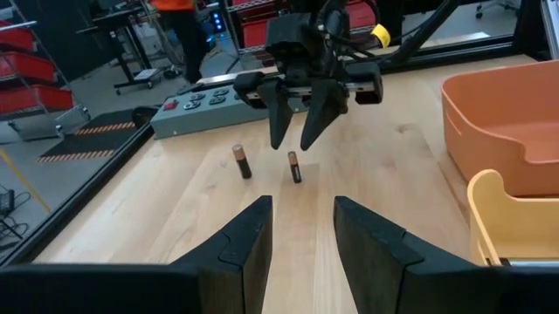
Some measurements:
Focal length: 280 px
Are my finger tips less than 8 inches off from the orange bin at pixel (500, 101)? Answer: nope
